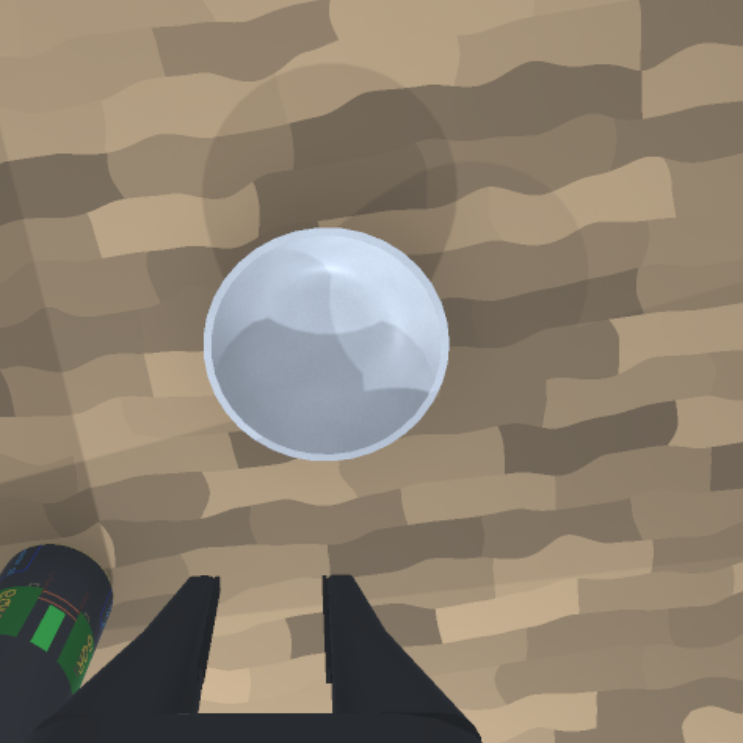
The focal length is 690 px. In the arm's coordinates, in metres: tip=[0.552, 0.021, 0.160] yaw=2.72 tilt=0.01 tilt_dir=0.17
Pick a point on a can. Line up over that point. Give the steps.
Can: pixel (14, 652)
Where the gripper would land: (286, 403)
Offset right in the picture ~ -0.099 m
Offset up in the picture ~ -0.072 m
Picture right, in the arm's axes = (cos(yaw), sin(yaw)) = (cos(2.72), sin(2.72)) = (-0.912, 0.409)
Picture up, in the arm's axes = (-sin(yaw), cos(yaw)) = (-0.409, -0.912)
Move = offset right * picture right + offset up * picture up = -0.099 * (-0.912, 0.409) + (-0.072) * (-0.409, -0.912) = (0.120, 0.025) m
New position = tip + move = (0.552, 0.021) + (0.120, 0.025) = (0.672, 0.046) m
Distance to move = sqrt(0.120**2 + 0.025**2) = 0.123 m
Lined up before moving (within 0.02 m)? 0.123 >= 0.02, so no
